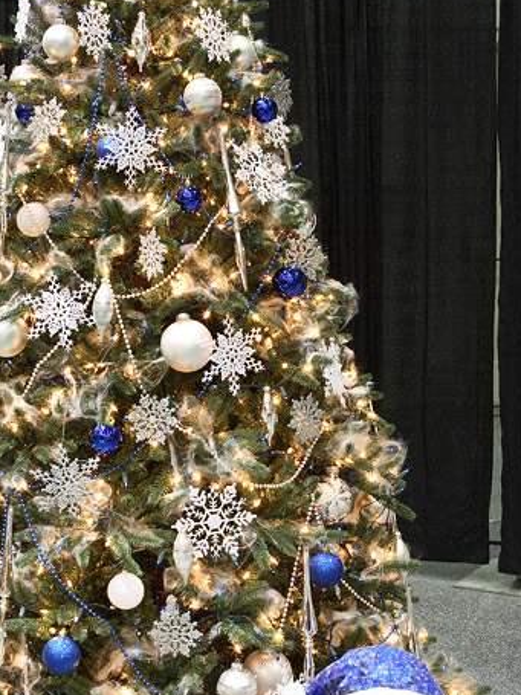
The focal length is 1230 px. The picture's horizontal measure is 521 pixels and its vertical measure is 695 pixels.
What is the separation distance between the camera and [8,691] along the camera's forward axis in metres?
1.84

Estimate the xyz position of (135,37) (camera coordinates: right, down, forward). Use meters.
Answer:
(-0.19, -0.47, 1.84)

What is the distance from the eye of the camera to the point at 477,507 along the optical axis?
3517 mm

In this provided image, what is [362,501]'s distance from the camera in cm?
204

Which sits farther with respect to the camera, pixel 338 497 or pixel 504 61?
pixel 504 61

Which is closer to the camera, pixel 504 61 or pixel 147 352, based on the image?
pixel 147 352

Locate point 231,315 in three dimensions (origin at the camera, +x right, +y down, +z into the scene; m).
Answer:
(-0.04, -0.05, 1.81)

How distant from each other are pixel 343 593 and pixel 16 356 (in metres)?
0.65

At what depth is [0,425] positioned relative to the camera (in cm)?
185

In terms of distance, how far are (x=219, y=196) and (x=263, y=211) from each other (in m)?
0.08

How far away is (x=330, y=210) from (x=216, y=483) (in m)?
2.05

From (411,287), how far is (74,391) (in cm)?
191

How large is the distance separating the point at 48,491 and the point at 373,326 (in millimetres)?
2028

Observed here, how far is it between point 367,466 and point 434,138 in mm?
1684

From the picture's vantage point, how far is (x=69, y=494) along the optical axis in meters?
1.81

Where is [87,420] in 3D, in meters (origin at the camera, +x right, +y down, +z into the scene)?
(-0.26, 0.11, 1.84)

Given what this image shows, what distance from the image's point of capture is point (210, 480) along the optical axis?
181cm

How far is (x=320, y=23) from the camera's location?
12.0 ft

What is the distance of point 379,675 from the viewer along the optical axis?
5.39 feet

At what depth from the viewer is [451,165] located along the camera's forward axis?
11.2 feet

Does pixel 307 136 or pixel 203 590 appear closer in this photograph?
pixel 203 590
